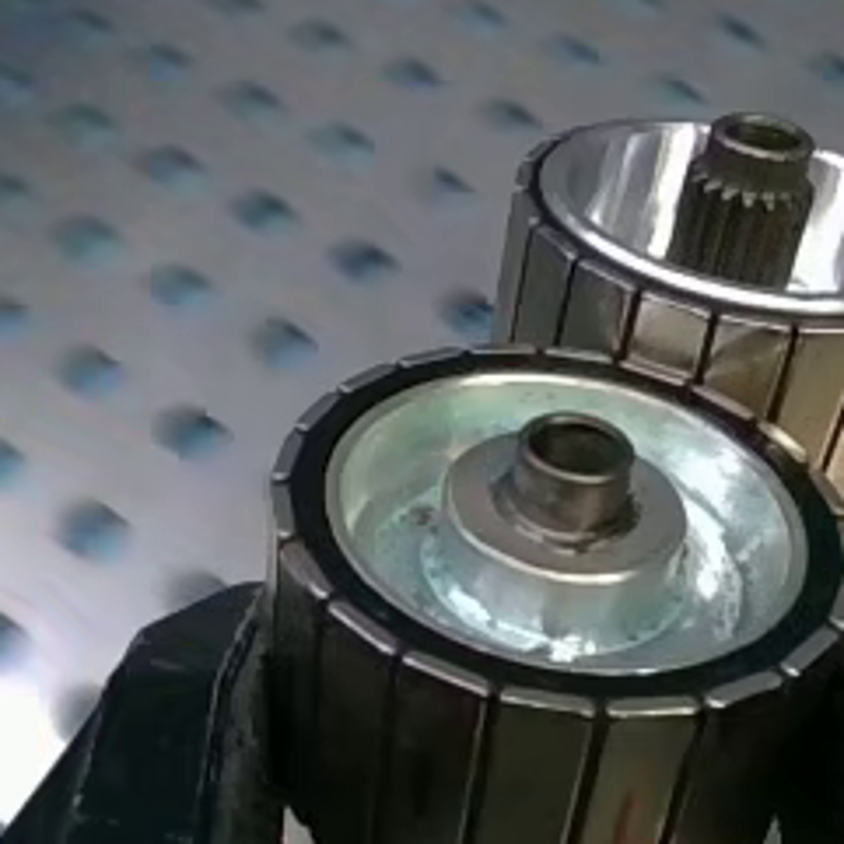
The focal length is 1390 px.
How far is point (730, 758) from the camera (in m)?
0.080
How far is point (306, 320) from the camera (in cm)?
15.9
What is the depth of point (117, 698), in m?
0.082
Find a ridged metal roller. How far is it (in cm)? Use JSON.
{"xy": [565, 586], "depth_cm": 8.1}
